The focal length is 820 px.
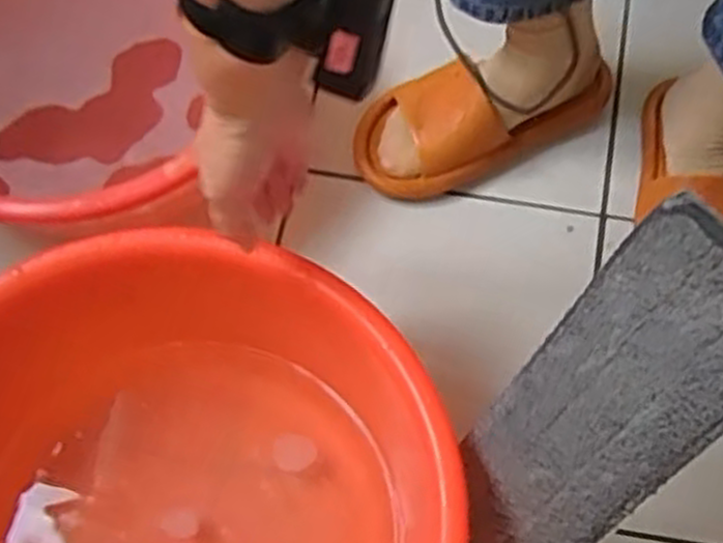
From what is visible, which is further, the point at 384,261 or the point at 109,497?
the point at 384,261

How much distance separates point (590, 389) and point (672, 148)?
33.2cm

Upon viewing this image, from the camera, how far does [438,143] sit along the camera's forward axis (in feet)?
2.670

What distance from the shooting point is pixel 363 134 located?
2.744ft

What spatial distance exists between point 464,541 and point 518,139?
0.416 metres

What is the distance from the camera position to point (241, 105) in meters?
0.502

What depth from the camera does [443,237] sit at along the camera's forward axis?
820 mm

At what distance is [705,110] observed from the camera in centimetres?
73.2

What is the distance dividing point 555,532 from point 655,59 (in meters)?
0.507

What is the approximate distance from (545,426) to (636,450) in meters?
0.065

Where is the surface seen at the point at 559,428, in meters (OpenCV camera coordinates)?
(0.133, 0.105, 0.533)

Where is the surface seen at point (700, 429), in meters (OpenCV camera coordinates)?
(0.203, 0.095, 0.472)

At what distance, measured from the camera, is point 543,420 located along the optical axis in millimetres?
540

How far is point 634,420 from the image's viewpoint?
0.496 m

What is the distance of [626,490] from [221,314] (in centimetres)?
34.5

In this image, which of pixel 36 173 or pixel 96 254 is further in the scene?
pixel 36 173

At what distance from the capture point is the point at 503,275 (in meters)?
0.811

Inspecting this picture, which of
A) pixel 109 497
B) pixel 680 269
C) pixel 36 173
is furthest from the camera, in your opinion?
pixel 36 173

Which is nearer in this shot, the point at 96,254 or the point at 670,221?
the point at 670,221

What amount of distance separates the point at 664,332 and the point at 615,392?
0.052 metres

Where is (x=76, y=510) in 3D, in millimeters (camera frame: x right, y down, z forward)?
(-229, 194, 653)

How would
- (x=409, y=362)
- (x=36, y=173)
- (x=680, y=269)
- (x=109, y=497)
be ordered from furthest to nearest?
(x=36, y=173) > (x=109, y=497) > (x=409, y=362) > (x=680, y=269)

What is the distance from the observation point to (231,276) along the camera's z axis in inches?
25.34
